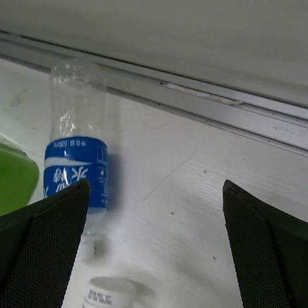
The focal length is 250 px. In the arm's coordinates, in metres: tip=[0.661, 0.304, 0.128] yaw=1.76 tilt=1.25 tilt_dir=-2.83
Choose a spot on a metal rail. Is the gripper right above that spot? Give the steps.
Metal rail: pixel (217, 102)
Spot straight below the gripper: (197, 208)
Offset right in the image ≈ 0.026 m
Offset up in the image ≈ 0.113 m
Image right, in the arm's axes = (cos(yaw), sin(yaw)) = (cos(1.76), sin(1.76)) = (-0.188, 0.982)
Image up, in the arm's axes = (-sin(yaw), cos(yaw)) = (-0.982, -0.188)
Move = offset right * image right + offset up * image up = 0.026 * (-0.188, 0.982) + 0.113 * (-0.982, -0.188) = (-0.116, 0.004) m
Goal = tip + move = (0.661, 0.304) + (-0.116, 0.004) = (0.545, 0.308) m
Length of the move = sqrt((-0.116)^2 + 0.004^2) = 0.116 m
Lined up (within 0.02 m)? 0.116 >= 0.02, so no
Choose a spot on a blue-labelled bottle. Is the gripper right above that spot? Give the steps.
Blue-labelled bottle: pixel (77, 148)
Spot straight below the gripper: (197, 208)
Offset right in the image ≈ -0.091 m
Offset up in the image ≈ 0.049 m
Image right, in the arm's axes = (cos(yaw), sin(yaw)) = (cos(1.76), sin(1.76)) = (-0.188, 0.982)
Image up, in the arm's axes = (-sin(yaw), cos(yaw)) = (-0.982, -0.188)
Move = offset right * image right + offset up * image up = -0.091 * (-0.188, 0.982) + 0.049 * (-0.982, -0.188) = (-0.031, -0.099) m
Goal = tip + move = (0.661, 0.304) + (-0.031, -0.099) = (0.630, 0.205) m
Length of the move = sqrt((-0.031)^2 + (-0.099)^2) = 0.104 m
Lined up (within 0.02 m)? 0.104 >= 0.02, so no
